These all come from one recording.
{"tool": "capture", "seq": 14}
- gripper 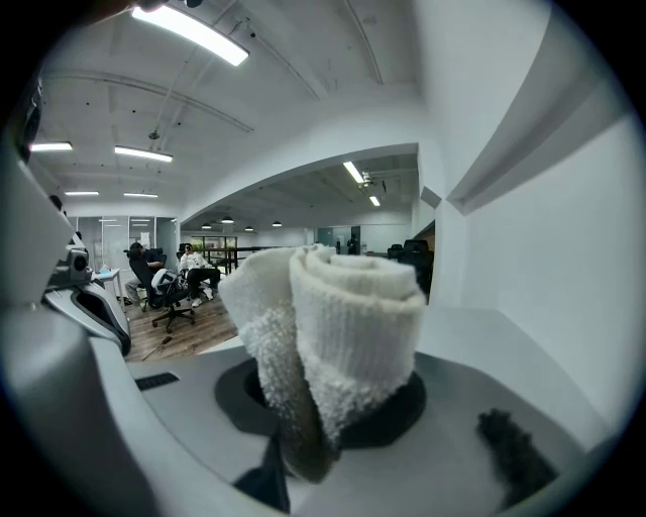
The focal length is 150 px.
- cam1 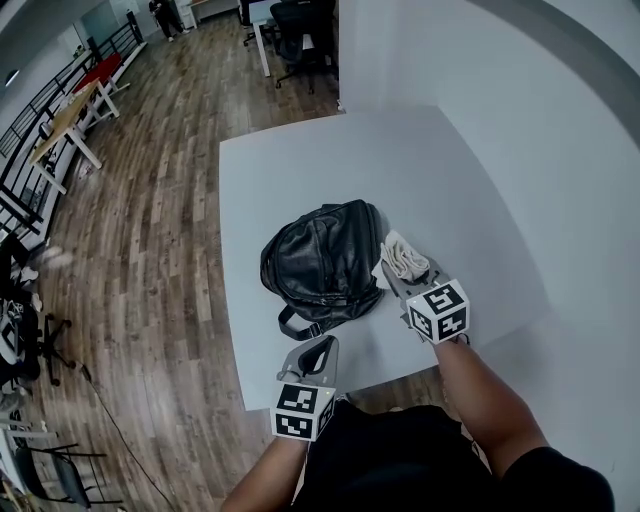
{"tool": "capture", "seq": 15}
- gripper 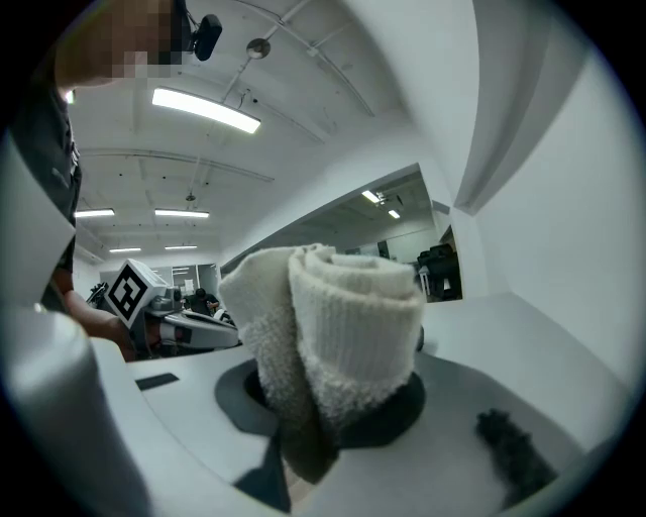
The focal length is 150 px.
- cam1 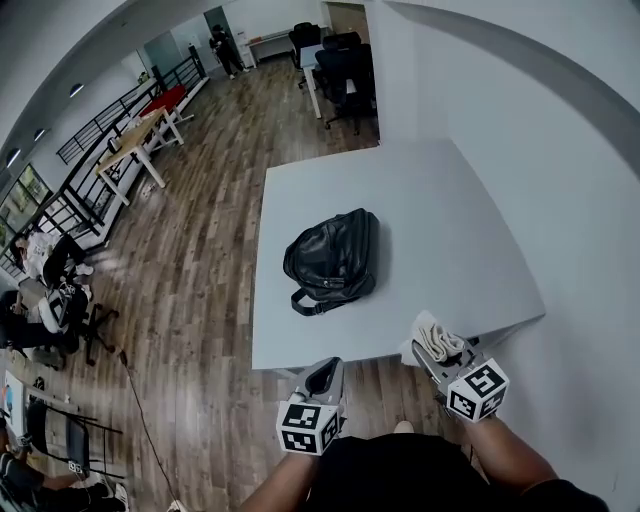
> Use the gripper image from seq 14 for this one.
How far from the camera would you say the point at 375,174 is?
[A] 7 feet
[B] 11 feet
[B] 11 feet
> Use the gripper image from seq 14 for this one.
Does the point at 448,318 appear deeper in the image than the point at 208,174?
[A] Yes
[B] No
[B] No
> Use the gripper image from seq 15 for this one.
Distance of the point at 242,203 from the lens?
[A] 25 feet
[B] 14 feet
[B] 14 feet
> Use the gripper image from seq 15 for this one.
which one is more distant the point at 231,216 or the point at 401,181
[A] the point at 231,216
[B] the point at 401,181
[A] the point at 231,216
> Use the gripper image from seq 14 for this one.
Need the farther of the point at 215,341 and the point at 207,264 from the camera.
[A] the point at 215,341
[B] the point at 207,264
[B] the point at 207,264
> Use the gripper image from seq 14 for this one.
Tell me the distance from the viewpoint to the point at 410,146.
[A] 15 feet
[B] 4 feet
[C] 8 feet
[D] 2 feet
[B] 4 feet
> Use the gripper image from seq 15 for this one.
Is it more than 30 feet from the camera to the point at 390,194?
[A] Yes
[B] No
[B] No
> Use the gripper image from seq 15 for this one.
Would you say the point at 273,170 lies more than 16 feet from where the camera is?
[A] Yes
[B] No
[B] No
